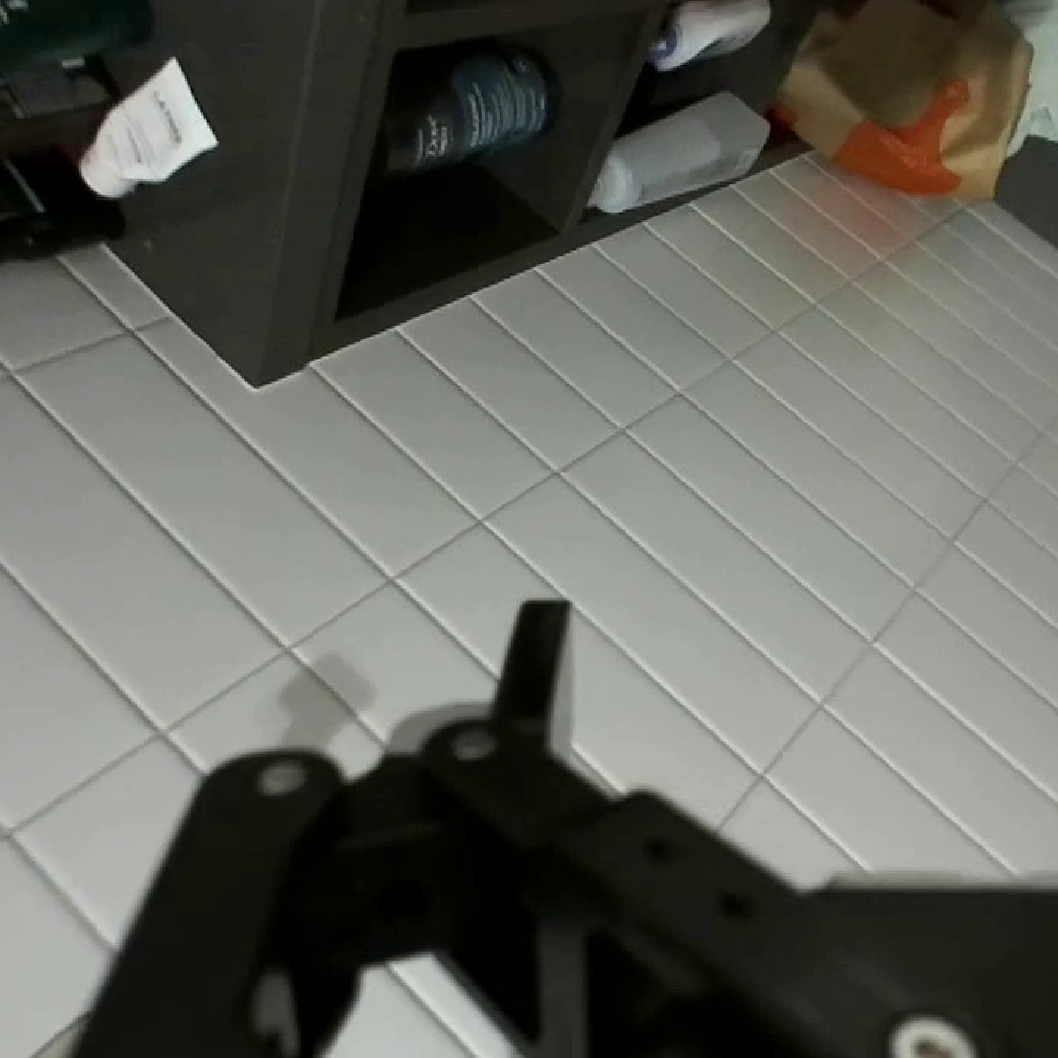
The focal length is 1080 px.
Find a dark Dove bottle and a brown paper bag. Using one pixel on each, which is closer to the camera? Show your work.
Dark Dove bottle: pixel (476, 110), depth ~ 73.0 cm
Brown paper bag: pixel (901, 75), depth ~ 102.4 cm
Depths: 73.0 < 102.4
Answer: dark Dove bottle
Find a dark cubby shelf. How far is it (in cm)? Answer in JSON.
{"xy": [231, 221], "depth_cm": 60.4}
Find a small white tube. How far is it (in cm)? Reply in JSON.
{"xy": [147, 137], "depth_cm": 59.0}
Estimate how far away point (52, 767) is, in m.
0.484
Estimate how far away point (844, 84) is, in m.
1.021
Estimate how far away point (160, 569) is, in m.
0.566
